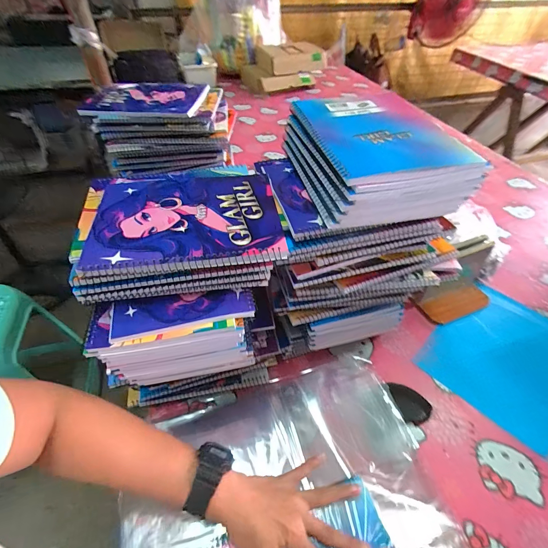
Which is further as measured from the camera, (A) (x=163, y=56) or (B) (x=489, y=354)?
(A) (x=163, y=56)

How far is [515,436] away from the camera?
0.48m

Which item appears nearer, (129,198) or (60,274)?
(129,198)

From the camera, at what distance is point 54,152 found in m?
2.21

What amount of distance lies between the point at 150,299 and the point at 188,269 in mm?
64

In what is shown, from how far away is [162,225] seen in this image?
335 millimetres

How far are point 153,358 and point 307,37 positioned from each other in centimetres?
225.5

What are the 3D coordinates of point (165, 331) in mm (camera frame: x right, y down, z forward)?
(-111, 59, 322)

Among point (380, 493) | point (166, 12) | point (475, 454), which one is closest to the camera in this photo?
point (380, 493)

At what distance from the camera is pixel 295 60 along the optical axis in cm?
140.1

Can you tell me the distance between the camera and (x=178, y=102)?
0.57 meters

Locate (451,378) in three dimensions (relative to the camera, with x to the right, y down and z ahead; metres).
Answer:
(0.299, 0.177, 0.533)

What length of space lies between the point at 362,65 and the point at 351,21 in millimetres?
251

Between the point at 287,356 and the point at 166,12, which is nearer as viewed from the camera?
the point at 287,356

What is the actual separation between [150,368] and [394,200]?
1.087ft

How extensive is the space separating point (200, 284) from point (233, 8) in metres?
1.72

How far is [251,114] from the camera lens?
1291 millimetres

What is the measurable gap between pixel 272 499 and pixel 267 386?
18.6 centimetres

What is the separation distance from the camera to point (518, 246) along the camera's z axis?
760 millimetres

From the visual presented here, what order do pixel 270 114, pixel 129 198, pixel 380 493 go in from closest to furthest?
pixel 129 198 < pixel 380 493 < pixel 270 114

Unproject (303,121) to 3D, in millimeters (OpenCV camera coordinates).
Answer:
(38, -197, 407)

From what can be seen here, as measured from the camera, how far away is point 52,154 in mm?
2224

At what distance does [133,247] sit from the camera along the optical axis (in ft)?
1.02
